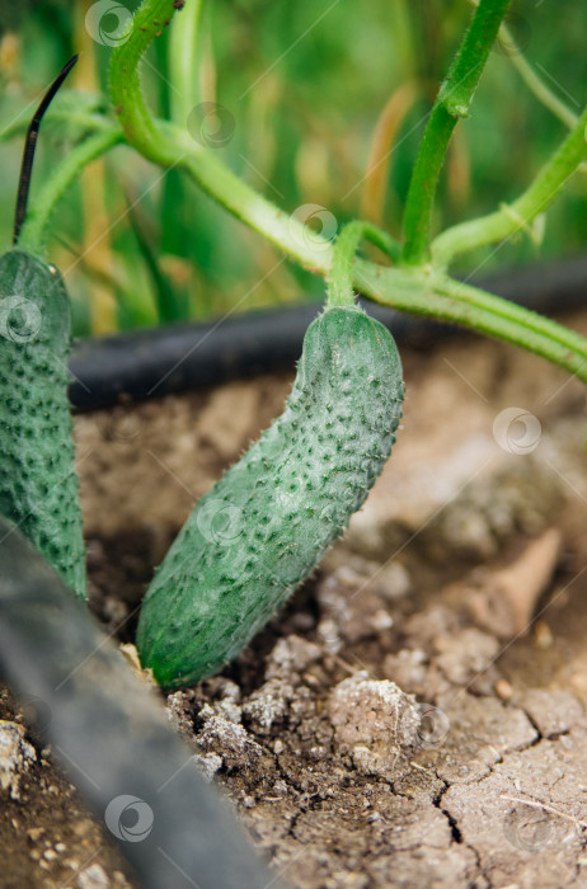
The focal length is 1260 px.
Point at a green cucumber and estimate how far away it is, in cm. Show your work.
Position in the image: (278, 503)
Edge pixels: (160, 682), (385, 328)
Apparent span = √((385 − 160)² + (682 − 328)²) = 419 px
True span ≈ 10.3 cm
Depth = focal length × true span ÷ apparent span = 1260 × 10.3 ÷ 419 = 31.0 cm
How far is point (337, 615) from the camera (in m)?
0.371
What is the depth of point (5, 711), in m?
0.296
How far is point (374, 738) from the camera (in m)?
0.320
